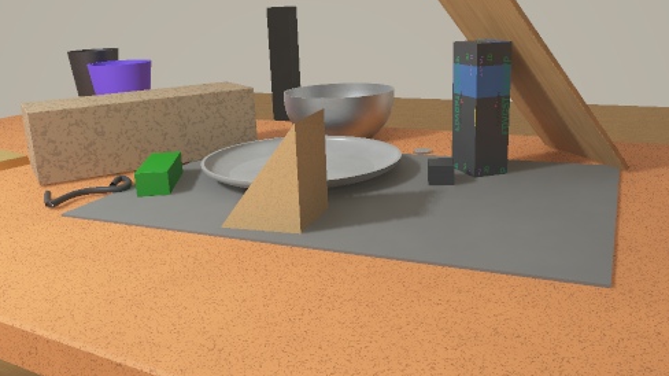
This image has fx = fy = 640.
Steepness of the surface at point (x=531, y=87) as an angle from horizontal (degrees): 51
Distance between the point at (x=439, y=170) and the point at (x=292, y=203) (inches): 6.0
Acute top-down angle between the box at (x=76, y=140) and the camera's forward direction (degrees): 61
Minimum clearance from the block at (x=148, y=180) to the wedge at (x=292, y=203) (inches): 3.2
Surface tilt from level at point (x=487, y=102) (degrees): 90
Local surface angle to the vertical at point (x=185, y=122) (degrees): 0
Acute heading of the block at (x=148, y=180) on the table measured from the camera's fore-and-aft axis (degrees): 4
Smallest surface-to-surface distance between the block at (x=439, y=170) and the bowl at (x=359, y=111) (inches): 5.7
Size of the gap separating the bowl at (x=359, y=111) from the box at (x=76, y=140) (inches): 1.8
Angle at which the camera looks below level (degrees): 16
